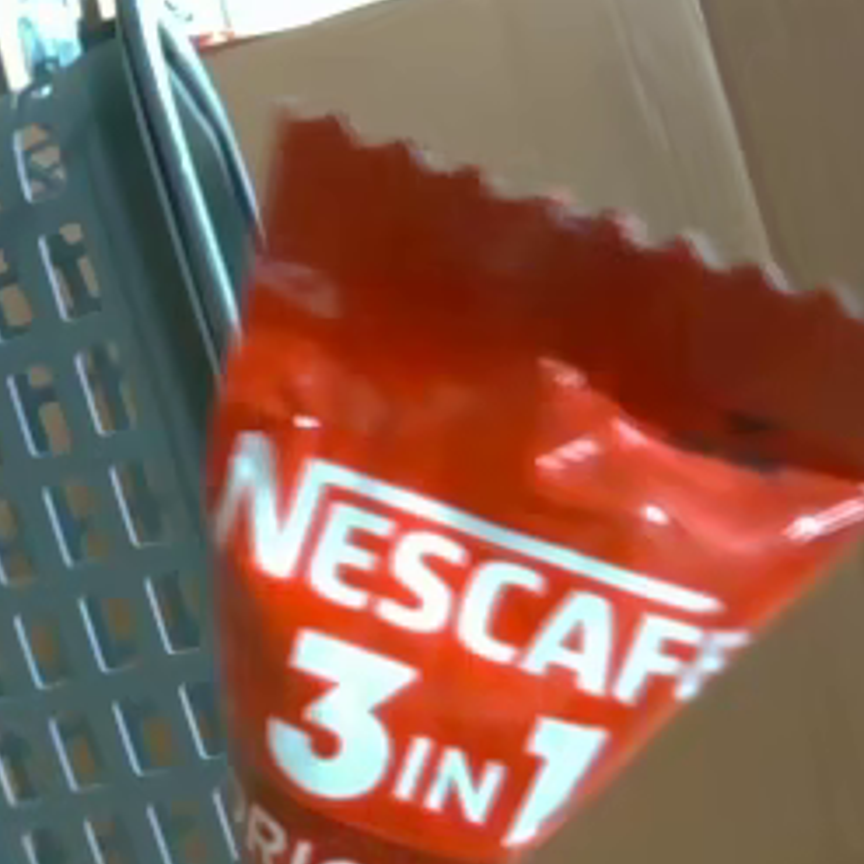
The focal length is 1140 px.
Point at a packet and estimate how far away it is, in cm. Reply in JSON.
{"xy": [564, 435], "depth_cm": 5.9}
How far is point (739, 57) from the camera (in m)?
0.734
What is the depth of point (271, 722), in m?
0.064
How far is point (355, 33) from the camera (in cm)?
76.6
